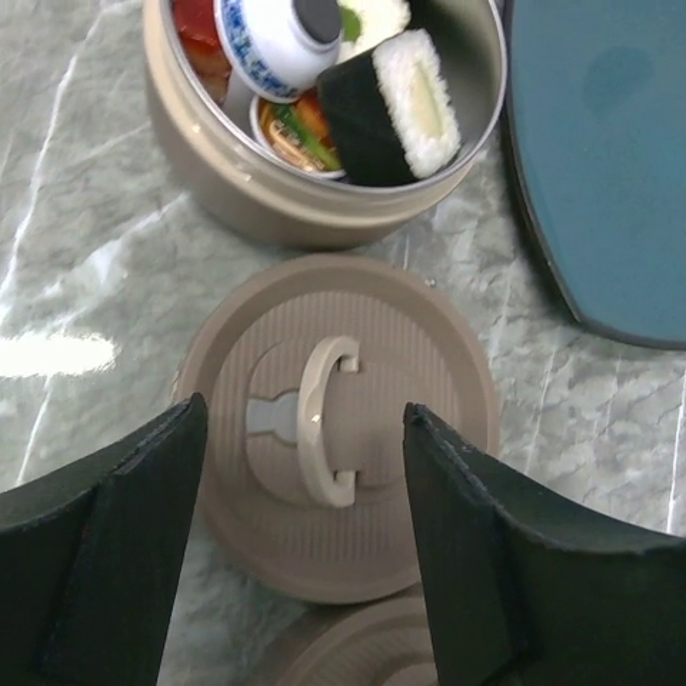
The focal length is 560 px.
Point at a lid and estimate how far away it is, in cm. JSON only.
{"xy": [309, 363], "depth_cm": 16.6}
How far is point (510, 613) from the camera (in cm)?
6.2
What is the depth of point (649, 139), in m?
0.26
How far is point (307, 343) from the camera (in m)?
0.19
